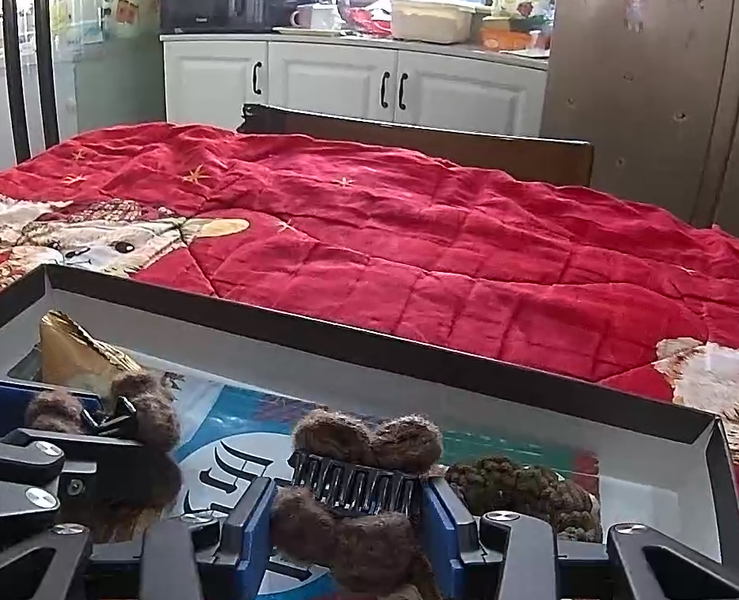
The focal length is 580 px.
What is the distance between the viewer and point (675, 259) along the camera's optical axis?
0.421 meters

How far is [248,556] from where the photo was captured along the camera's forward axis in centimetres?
9.4

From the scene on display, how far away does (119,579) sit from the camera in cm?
7.7

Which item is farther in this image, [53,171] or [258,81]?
[258,81]

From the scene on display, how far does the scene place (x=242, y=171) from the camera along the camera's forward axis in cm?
50.5

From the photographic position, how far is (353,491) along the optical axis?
135 millimetres

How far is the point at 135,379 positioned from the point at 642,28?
4.228 ft

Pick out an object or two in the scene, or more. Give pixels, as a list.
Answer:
- printed packet [236,476]

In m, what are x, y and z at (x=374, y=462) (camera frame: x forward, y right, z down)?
(0.141, 0.001, 0.040)

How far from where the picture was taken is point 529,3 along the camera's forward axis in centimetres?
164.5

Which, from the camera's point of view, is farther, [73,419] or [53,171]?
[53,171]

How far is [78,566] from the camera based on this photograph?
70 millimetres

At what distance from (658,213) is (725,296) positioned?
142 mm

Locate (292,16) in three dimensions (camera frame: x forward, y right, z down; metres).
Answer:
(1.897, -0.262, -1.004)

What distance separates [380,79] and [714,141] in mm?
1001

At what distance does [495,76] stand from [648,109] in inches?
22.04

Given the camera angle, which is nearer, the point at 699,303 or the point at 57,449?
the point at 57,449

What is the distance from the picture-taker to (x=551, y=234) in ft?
1.425
